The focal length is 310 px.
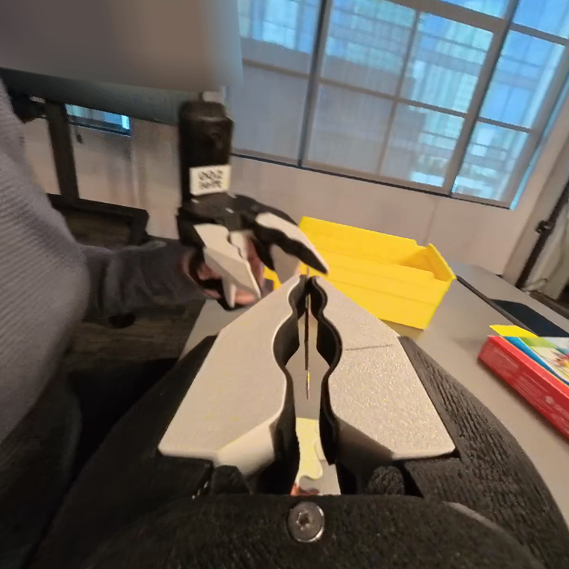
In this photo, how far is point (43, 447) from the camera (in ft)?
0.81

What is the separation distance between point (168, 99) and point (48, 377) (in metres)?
1.45

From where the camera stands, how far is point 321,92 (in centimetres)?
277.2

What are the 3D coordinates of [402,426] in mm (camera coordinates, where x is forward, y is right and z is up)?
(65, 27, -32)

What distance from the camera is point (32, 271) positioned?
23.7cm

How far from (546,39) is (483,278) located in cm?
323.4

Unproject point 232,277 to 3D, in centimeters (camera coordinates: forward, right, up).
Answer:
(23.3, -3.7, 0.4)

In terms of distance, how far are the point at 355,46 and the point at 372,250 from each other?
9.083ft

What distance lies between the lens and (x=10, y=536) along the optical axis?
210mm

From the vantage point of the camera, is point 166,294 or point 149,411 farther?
point 166,294

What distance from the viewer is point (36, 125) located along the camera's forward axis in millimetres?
2628

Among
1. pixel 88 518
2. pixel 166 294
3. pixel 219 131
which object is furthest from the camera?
pixel 166 294

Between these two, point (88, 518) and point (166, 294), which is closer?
point (88, 518)

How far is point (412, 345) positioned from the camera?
8.8cm

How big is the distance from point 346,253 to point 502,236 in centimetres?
337.4

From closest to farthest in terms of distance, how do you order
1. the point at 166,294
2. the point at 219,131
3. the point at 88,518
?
the point at 88,518 < the point at 219,131 < the point at 166,294

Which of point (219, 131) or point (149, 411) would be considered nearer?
point (149, 411)

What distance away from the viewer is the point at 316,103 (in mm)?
2804

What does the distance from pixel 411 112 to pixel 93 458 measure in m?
3.41

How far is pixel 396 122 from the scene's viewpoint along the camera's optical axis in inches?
112.89

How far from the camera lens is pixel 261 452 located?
68 mm

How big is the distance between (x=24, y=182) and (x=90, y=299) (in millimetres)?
147

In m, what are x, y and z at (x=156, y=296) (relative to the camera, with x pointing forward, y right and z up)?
(0.361, -0.140, -0.016)
